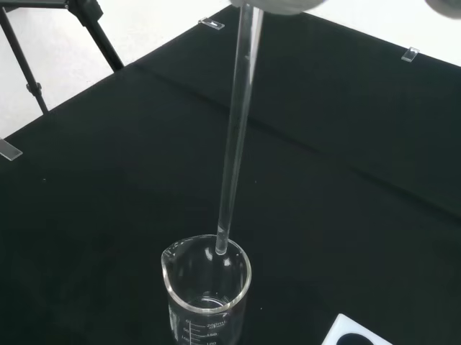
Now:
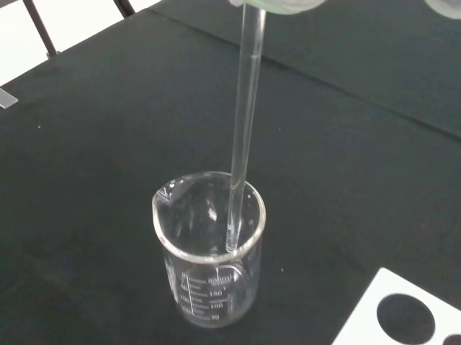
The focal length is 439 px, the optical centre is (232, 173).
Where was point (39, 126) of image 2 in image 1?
[43, 179]
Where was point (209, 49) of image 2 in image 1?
[192, 104]
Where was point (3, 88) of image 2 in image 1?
[7, 140]
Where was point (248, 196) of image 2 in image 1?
[237, 254]
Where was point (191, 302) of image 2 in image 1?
[191, 341]
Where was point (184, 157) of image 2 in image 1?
[175, 207]
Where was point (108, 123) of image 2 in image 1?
[106, 175]
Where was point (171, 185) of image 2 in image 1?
[175, 246]
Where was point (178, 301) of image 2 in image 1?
[178, 340]
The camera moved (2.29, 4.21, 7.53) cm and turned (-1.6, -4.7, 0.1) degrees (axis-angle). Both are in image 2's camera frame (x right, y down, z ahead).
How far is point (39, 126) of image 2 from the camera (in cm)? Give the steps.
Match in image 1: (43, 179)
Lens distortion: small
With the camera's turn undone = (43, 179) rotated by (1.6, 4.7, -0.1) degrees = (84, 167)
Shift in x = 84 - 39 = 45 px
Pixels from centre = 84 - 232 = -148 px
Depth = (focal length × move right - pixels from centre × move ahead) / shift = (439 × 2.29 - (-148) × 7.53) / 45 = (1005.31 - (-1114.44)) / 45 = 2119.75 / 45 = 47.1 cm
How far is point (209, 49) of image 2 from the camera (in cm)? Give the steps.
Match in image 1: (192, 104)
Lens distortion: small
With the camera's turn undone = (192, 104) rotated by (1.6, 4.7, -0.1) degrees = (228, 92)
Shift in y = 92 - 49 = 43 px
Pixels from centre = 92 - 173 = -81 px
Depth = (focal length × move down - pixels from centre × move ahead) / shift = (439 × 4.21 - (-81) × 7.53) / 43 = (1848.19 - (-609.93)) / 43 = 2458.12 / 43 = 57.2 cm
